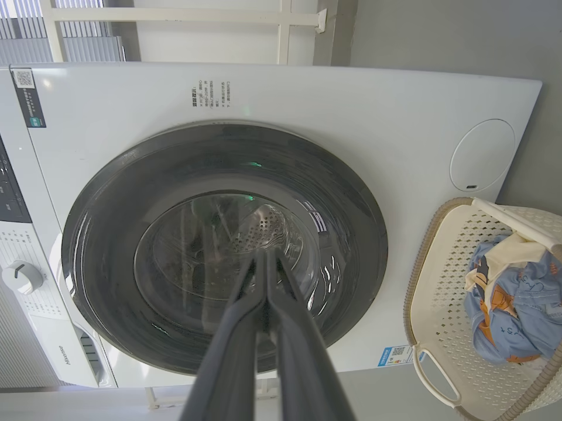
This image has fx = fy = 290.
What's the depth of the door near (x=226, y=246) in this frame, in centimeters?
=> 49.1 centimeters, roughly.
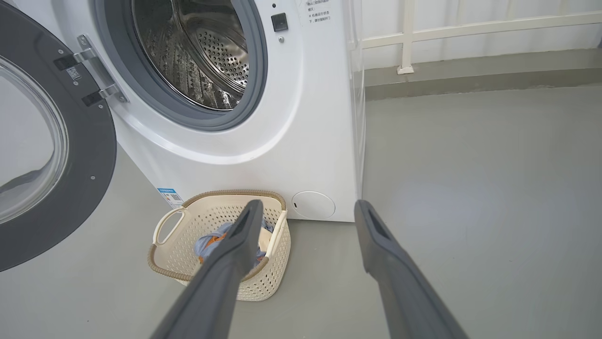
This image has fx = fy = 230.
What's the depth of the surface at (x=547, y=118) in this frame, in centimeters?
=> 73.5 centimeters, roughly.
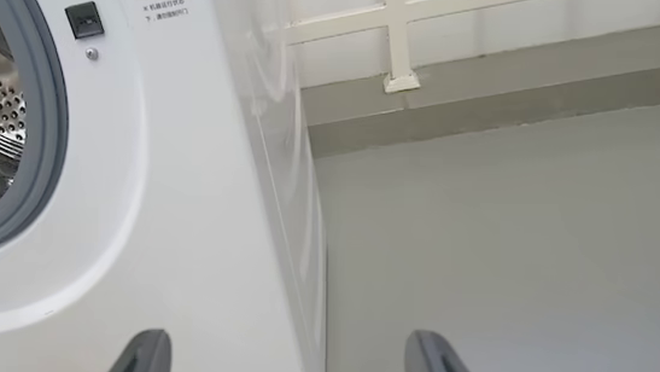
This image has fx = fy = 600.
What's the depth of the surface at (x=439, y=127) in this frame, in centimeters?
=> 119.0 centimeters, roughly.
